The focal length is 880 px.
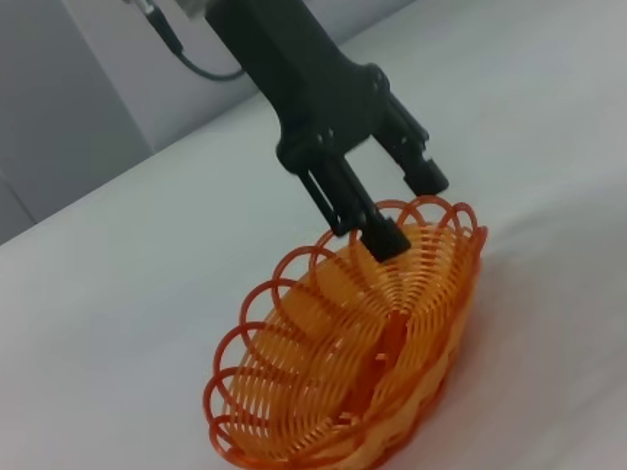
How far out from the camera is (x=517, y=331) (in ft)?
1.414

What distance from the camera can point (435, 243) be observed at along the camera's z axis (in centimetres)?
45.4

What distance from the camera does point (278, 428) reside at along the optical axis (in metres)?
0.422

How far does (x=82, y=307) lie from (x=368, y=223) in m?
0.336

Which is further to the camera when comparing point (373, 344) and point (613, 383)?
point (373, 344)

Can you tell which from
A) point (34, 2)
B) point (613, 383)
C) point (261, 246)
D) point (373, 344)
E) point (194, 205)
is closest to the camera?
point (613, 383)

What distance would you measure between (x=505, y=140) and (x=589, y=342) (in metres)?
0.214

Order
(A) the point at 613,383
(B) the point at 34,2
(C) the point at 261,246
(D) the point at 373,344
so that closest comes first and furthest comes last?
(A) the point at 613,383
(D) the point at 373,344
(C) the point at 261,246
(B) the point at 34,2

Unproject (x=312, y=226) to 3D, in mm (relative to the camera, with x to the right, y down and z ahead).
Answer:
(-1, -6, 613)

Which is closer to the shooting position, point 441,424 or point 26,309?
point 441,424

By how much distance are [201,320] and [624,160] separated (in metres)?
0.278

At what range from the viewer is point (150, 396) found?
53.2cm

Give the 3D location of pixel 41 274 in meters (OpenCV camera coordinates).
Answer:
(-0.238, 0.034, 0.773)

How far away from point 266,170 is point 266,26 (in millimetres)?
347

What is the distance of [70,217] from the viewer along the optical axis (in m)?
0.859

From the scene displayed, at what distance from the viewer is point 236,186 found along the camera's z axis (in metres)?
0.732

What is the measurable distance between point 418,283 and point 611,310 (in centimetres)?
9.4

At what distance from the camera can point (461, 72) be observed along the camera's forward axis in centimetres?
71.0

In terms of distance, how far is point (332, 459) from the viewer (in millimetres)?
372

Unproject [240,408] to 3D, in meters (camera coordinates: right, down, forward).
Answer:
(-0.035, 0.083, 0.426)

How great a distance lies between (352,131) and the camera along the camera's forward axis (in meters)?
0.404

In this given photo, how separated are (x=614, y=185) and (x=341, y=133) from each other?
0.587 ft

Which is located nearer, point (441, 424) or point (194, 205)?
point (441, 424)
